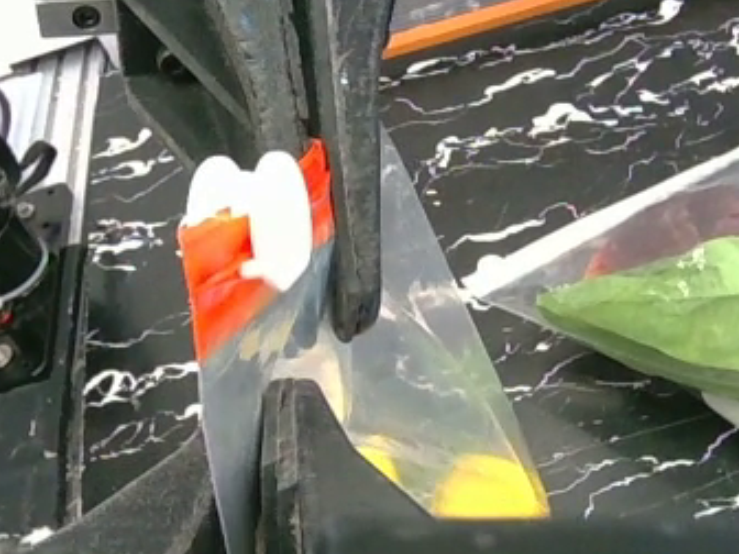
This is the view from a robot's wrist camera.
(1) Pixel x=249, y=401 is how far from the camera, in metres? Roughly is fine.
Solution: Close to 0.12 m.
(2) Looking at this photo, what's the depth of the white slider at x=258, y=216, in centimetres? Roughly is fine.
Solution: 12 cm from the camera.
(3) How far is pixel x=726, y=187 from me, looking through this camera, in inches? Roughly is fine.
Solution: About 18 in.
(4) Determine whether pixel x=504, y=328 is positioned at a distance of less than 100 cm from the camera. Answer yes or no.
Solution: Yes
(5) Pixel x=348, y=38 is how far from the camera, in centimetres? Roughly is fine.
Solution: The depth is 14 cm.
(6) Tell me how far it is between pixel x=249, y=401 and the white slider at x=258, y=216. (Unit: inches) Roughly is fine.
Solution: Roughly 1 in in a straight line.
